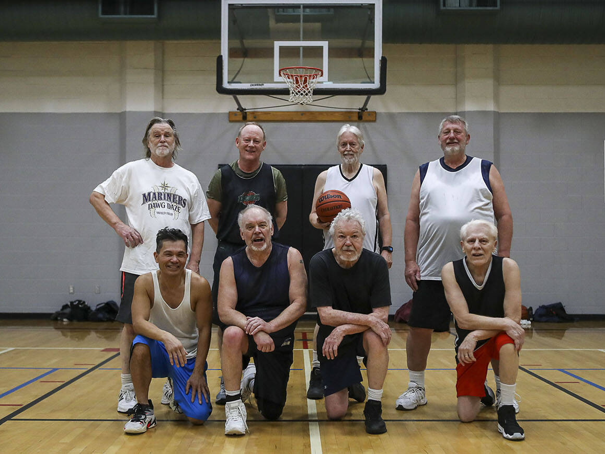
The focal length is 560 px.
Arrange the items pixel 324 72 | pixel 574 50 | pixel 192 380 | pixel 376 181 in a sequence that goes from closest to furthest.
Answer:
1. pixel 192 380
2. pixel 376 181
3. pixel 324 72
4. pixel 574 50

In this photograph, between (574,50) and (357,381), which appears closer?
(357,381)

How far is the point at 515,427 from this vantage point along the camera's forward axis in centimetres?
287

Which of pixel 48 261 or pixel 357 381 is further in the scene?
pixel 48 261

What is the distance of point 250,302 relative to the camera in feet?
10.6

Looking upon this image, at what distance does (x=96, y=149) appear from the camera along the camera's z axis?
8.37m

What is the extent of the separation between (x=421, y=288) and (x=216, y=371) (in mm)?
1974

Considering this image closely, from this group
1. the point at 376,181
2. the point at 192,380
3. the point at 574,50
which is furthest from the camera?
the point at 574,50

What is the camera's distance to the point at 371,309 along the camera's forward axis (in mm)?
3216

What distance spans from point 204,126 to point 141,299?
5536mm

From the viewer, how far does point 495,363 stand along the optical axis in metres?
3.37

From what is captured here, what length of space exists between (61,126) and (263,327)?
665 centimetres

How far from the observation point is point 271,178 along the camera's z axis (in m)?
3.77

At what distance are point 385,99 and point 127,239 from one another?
5.76 m

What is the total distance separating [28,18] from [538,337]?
24.8 feet

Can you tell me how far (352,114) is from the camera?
8214 millimetres

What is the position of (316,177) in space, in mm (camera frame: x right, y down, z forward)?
(196, -710, 8100)

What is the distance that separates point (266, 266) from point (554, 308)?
6.19 m

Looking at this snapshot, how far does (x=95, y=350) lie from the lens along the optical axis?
18.8 ft

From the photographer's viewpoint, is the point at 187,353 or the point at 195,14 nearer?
the point at 187,353

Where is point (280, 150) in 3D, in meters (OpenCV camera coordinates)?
(-0.33, -1.11, 8.26)

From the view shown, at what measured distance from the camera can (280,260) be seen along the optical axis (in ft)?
10.7

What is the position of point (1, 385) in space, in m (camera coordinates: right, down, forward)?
(-2.18, 1.15, 4.09)
